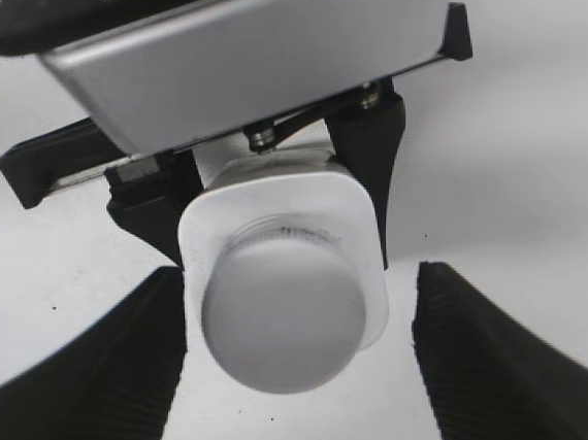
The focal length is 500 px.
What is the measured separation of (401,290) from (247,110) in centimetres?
18.2

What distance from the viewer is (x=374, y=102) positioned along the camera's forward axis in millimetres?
165

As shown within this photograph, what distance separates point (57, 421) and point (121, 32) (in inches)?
2.23

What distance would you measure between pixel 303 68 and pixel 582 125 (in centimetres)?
20.1

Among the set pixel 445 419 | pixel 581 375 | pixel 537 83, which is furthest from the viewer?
pixel 537 83

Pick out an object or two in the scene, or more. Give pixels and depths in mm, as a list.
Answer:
- cap (286, 325): 120 mm

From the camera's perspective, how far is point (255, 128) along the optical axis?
0.487 feet

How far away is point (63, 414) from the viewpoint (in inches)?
2.66

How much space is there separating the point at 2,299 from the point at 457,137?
0.773ft

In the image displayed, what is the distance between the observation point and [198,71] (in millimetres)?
84

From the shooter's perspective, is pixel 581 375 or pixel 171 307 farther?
pixel 171 307

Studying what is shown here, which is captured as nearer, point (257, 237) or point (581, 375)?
point (581, 375)

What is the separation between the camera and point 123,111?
0.09m

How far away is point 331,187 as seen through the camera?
144 mm

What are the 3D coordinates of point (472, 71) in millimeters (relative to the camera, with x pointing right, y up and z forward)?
(83, 69, 232)

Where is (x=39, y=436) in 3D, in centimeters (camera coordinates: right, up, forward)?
(-3.0, -2.6, 6.2)

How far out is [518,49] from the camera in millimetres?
230

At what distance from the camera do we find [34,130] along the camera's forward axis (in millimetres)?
242
